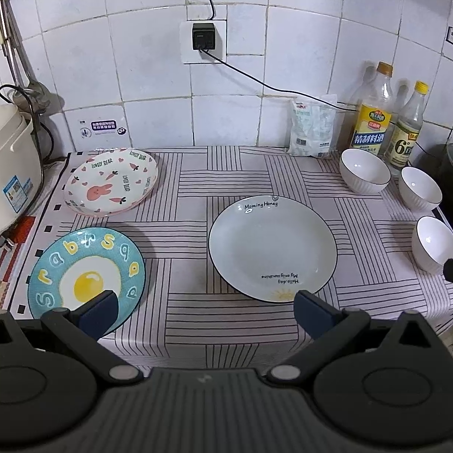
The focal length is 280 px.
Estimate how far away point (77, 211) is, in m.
0.546
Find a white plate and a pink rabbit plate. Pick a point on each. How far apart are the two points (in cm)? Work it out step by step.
White plate: at (273, 249), depth ~ 47.1 cm
Pink rabbit plate: at (111, 181), depth ~ 60.0 cm
Offset in the image plane ~ 36.0 cm
Depth offset = 60.0 - 47.1 = 12.9 cm
Total distance = sqrt(offset in the image plane**2 + depth offset**2) = sqrt(36.0**2 + 12.9**2) = 38.2 cm
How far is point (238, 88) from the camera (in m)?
0.535
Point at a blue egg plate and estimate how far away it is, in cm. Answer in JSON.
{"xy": [87, 272], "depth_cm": 44.2}
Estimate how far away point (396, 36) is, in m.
0.369
